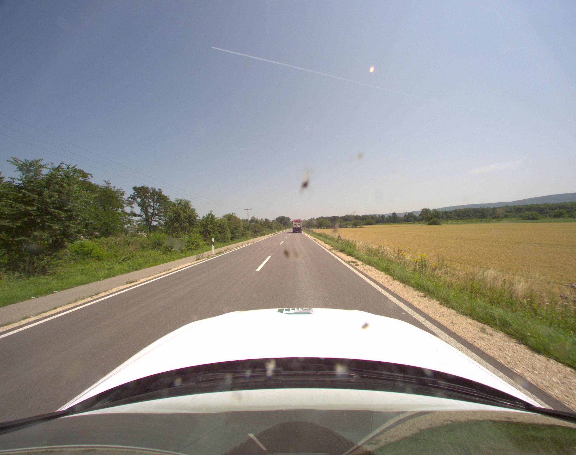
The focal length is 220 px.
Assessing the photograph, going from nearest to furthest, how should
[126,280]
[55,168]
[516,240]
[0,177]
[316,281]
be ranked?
[316,281], [126,280], [55,168], [516,240], [0,177]

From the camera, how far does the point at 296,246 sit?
1713 centimetres

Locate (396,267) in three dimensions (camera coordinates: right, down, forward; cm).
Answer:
(378, 138, 748)

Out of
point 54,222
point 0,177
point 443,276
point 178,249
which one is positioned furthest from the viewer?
point 0,177

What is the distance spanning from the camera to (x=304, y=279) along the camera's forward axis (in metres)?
6.30

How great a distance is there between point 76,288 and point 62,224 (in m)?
7.06

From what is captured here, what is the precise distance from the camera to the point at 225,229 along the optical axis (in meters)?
29.2

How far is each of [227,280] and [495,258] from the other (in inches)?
568

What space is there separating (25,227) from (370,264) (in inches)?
684

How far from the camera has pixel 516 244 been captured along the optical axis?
18.0 m

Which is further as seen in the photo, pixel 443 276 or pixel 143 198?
pixel 143 198

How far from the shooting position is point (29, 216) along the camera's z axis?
37.8 feet

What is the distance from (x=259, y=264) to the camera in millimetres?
9131

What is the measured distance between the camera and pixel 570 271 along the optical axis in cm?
855

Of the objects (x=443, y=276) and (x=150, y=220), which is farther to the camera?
(x=150, y=220)

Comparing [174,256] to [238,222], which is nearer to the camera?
[174,256]

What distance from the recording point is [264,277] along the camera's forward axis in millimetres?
6686

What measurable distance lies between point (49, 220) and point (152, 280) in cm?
984

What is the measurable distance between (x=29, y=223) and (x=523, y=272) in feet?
76.4

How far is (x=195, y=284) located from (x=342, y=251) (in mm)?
9577

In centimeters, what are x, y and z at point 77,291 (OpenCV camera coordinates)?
(-703, 211, 739)

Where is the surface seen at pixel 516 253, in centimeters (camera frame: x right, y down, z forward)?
(1429, 163, 1322)

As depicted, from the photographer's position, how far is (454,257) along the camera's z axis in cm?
1280
